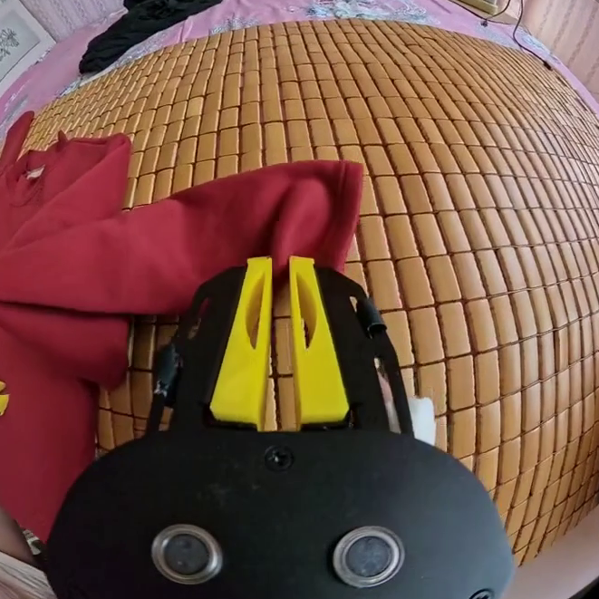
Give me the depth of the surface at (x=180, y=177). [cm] Close to 23.1 cm.
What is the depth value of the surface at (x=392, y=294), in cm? It's about 19.7 cm away.
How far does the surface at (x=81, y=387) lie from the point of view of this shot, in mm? I'd estimate 175 mm.
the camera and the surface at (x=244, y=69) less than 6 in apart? no
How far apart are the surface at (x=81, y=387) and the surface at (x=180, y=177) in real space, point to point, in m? approx 0.236 m
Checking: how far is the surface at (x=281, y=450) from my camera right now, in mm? Looks like 52 mm.
